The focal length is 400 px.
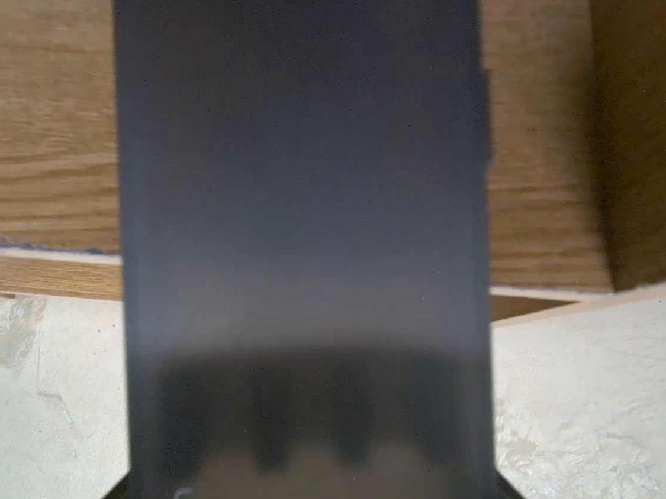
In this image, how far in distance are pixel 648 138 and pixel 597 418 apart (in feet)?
0.751

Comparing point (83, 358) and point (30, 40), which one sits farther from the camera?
point (83, 358)

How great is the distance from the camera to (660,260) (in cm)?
9.7

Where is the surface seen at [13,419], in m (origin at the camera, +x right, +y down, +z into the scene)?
(-0.219, 0.109, 0.258)

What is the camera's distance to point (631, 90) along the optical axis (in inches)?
4.42

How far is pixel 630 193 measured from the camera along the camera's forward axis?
0.109 m

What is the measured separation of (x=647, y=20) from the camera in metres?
0.109

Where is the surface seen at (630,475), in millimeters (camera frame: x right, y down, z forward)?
(189, 135, 260)

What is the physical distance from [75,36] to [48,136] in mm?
34

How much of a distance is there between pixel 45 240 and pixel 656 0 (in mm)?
174

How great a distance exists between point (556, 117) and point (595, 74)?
0.060 ft

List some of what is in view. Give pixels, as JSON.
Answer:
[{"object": "black pencil case", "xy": [298, 155]}]

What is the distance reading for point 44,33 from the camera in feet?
0.421

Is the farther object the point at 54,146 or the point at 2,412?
the point at 2,412

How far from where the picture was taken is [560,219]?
0.117m

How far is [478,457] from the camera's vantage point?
0.243 ft

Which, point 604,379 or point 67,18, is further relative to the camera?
point 604,379

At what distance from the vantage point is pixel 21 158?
11.8 cm
